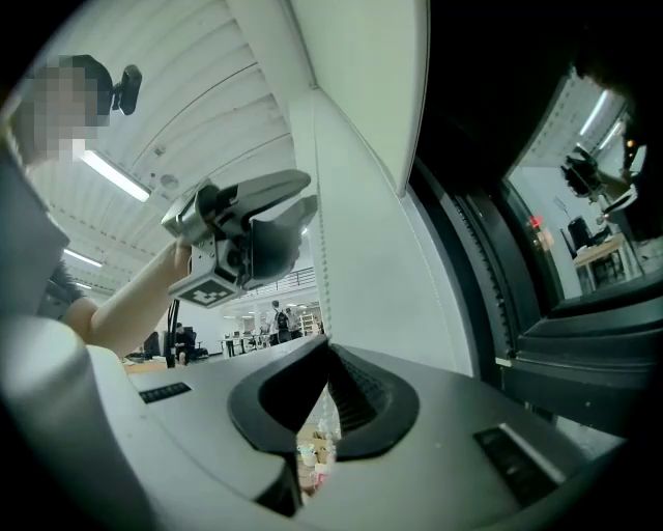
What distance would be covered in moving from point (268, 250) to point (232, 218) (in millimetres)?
51

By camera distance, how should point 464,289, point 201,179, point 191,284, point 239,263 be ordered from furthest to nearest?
1. point 201,179
2. point 464,289
3. point 239,263
4. point 191,284

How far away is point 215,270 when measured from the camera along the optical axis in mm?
118

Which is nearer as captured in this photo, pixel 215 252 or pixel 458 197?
pixel 215 252

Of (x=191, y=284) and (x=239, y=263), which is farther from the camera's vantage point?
(x=239, y=263)

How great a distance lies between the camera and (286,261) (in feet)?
0.56

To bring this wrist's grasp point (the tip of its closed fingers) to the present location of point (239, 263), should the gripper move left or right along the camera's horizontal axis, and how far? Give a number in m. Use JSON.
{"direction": "left", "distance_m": 0.082}

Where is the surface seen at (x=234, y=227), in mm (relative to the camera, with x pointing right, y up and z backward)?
(-97, 39, -147)

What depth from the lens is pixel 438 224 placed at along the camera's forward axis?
0.827 feet

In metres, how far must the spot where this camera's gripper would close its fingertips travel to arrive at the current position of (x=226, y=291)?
0.10

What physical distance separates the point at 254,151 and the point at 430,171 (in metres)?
1.64

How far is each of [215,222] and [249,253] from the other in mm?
47

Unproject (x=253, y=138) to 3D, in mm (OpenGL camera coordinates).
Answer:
(-679, 1157, -1121)

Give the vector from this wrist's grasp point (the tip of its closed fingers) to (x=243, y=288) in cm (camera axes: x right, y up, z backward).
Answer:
(-8.3, 2.7, -5.0)

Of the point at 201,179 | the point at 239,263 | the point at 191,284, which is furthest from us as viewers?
the point at 201,179

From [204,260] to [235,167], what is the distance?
1.80 meters

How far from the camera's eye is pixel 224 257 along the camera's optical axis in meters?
0.12

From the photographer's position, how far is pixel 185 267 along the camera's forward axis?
12.7cm

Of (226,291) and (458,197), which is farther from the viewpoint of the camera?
(458,197)

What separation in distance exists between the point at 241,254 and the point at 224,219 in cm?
4.0

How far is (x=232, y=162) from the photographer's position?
1.27 meters

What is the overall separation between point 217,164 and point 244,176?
33.0cm

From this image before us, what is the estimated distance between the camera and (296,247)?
179mm

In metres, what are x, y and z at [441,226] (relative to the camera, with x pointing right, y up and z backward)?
(0.212, 0.071, -0.248)

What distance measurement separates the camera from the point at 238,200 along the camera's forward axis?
13.4 cm

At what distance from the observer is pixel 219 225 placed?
0.14 meters
